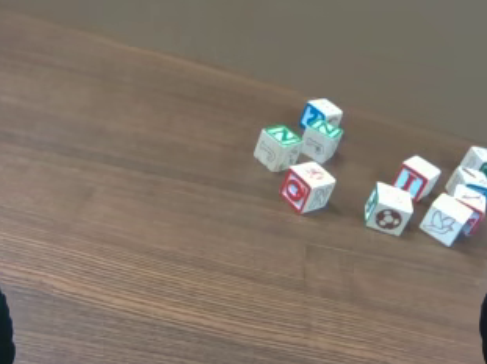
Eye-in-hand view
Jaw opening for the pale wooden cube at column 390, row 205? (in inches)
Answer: Around 1.5 in
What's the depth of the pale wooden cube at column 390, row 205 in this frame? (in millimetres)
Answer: Around 418 mm
